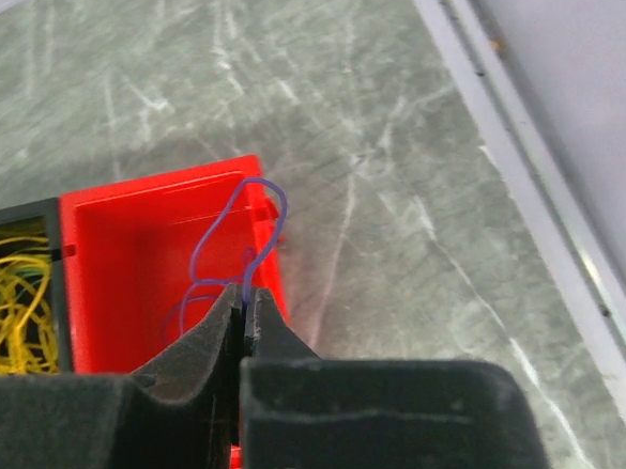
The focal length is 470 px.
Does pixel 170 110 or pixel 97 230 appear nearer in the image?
pixel 97 230

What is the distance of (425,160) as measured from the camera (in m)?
0.330

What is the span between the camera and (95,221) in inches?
10.80

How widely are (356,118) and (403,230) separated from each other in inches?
3.44

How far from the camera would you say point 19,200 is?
1.130 ft

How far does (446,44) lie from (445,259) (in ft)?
0.522

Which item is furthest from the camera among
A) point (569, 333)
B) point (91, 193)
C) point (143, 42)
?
point (143, 42)

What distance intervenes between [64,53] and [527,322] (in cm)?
40.0

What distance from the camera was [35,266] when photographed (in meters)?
0.315

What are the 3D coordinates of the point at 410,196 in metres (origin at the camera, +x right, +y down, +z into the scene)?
(0.066, -0.026, 0.327)

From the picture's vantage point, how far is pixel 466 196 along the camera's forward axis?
1.066ft

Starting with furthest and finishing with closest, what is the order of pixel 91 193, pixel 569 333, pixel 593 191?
pixel 593 191
pixel 569 333
pixel 91 193

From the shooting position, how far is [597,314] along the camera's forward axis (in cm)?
31.4

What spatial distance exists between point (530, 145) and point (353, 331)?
17.8 centimetres

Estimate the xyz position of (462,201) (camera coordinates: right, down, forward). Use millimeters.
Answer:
(100, -22, 324)

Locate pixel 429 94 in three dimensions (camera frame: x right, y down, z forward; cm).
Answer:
(8.2, -9.9, 33.8)

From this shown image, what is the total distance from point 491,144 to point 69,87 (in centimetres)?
32.5

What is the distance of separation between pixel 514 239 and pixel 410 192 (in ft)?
0.241

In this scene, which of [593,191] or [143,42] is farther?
[143,42]

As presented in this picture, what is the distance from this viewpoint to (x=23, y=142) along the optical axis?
352 mm

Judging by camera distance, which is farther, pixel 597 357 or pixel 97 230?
pixel 597 357

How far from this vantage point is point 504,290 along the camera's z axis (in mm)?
314

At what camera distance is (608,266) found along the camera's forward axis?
326mm
